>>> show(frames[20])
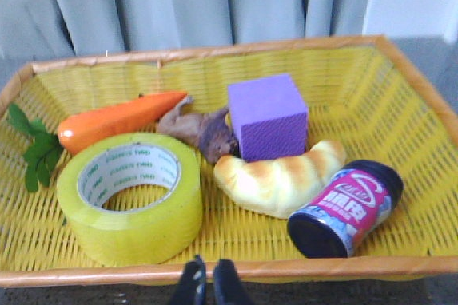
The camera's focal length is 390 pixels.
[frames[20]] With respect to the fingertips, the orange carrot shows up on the left side of the frame.
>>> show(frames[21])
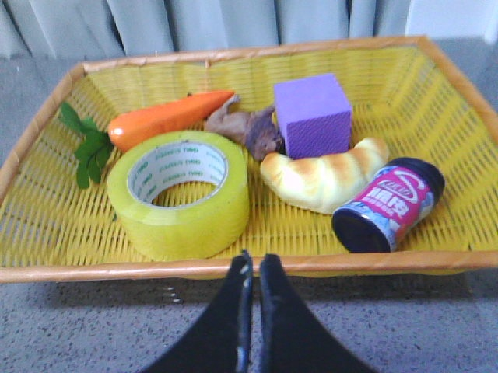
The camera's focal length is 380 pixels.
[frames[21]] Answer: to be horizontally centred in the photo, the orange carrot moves right.
